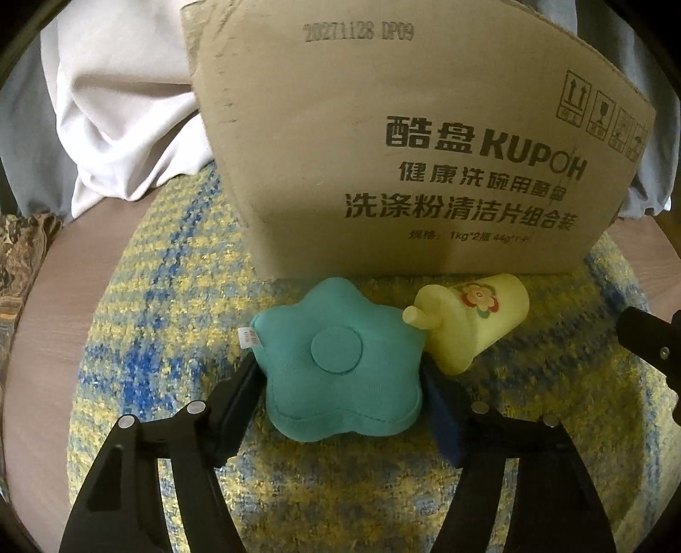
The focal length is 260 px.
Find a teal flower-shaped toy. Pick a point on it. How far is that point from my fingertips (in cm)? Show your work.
Where the fingertips would meet: pixel (337, 357), depth ≈ 13.1 cm
Teal flower-shaped toy: pixel (339, 357), depth ≈ 10.0 cm
Forward = object depth - fingertip depth = 10.0 - 13.1 = -3.1 cm
Right of the fingertips ≈ 0.1 cm
Down from the fingertips ≈ -0.8 cm
Straight-line distance = sqrt(forward^2 + right^2 + down^2) = sqrt((-3.1)^2 + 0.1^2 + (-0.8)^2) = 3.2 cm
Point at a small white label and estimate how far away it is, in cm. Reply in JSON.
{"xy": [249, 338], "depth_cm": 10.4}
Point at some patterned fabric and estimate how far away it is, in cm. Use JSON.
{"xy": [161, 342], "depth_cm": 13.4}
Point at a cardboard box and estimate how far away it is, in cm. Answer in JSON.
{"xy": [379, 137], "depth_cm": 8.1}
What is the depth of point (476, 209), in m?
0.105
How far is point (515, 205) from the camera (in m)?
0.100
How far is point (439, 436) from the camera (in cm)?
7.6
